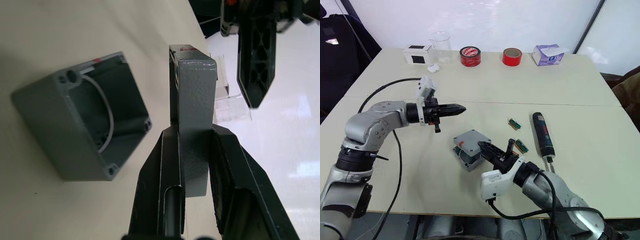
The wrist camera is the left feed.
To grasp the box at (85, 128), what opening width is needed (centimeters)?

8.8 centimeters

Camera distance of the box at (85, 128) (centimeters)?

11.2 centimeters

